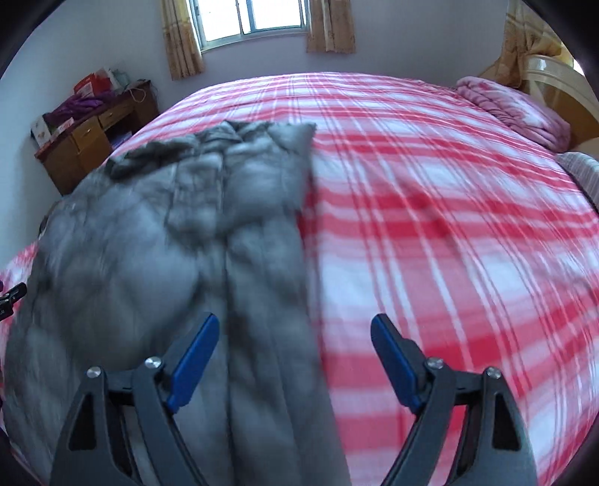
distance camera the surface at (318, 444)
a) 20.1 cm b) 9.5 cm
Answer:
b
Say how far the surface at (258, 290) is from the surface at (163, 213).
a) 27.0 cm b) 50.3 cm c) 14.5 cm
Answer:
c
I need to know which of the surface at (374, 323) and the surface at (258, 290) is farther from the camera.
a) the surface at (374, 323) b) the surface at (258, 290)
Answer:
b
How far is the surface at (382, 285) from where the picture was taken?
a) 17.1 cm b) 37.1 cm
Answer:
a
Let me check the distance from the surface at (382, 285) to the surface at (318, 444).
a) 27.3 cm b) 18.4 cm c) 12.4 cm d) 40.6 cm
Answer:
c
